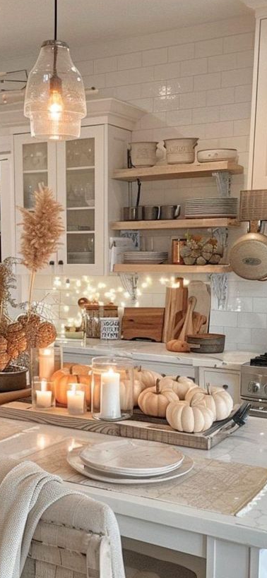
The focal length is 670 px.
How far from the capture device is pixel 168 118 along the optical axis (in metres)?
4.41

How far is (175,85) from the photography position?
14.3 ft

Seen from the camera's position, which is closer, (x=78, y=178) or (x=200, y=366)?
(x=200, y=366)

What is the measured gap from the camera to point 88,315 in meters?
4.49

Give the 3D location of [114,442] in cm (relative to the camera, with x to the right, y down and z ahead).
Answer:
(-5, 42, 182)

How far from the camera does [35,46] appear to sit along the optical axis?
4.67 m

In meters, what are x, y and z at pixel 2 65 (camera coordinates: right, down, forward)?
(-0.97, -1.65, 5.01)

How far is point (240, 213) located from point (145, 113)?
1.15 meters

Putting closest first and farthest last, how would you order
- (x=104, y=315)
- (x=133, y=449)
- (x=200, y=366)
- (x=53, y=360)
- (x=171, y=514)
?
1. (x=171, y=514)
2. (x=133, y=449)
3. (x=53, y=360)
4. (x=200, y=366)
5. (x=104, y=315)

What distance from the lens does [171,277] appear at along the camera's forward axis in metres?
4.49

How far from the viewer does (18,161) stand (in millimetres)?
4699

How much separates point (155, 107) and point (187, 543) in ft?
11.4

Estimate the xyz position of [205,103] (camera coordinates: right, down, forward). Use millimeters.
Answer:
(445, -1147, 4266)

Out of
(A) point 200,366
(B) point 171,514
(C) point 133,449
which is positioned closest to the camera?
(B) point 171,514

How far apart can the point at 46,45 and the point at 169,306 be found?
7.93ft

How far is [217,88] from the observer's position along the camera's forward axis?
13.8ft

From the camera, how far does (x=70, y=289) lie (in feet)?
16.0

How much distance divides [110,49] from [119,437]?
10.8ft

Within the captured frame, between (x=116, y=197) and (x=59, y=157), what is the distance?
1.55 feet

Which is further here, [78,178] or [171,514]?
[78,178]

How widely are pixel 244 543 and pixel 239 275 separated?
2.69 metres

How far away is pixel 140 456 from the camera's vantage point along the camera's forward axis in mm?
1695

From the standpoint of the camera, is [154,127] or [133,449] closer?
[133,449]
